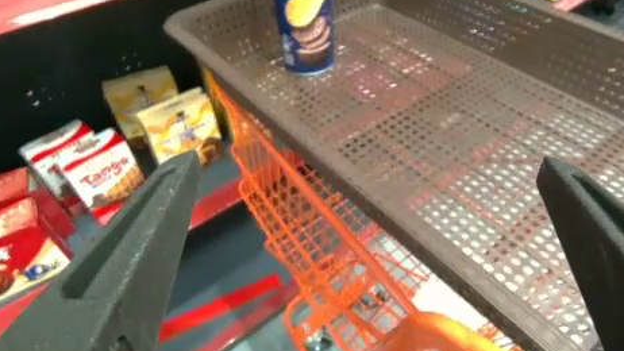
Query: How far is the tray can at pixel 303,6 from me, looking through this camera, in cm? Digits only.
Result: 48.3
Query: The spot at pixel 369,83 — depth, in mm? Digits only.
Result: 522
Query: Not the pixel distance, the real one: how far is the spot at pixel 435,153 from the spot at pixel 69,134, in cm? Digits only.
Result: 61.2
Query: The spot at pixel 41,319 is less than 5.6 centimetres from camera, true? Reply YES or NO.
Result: NO
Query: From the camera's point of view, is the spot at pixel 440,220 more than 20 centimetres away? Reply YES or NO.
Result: YES
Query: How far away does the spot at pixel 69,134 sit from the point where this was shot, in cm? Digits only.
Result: 74.9
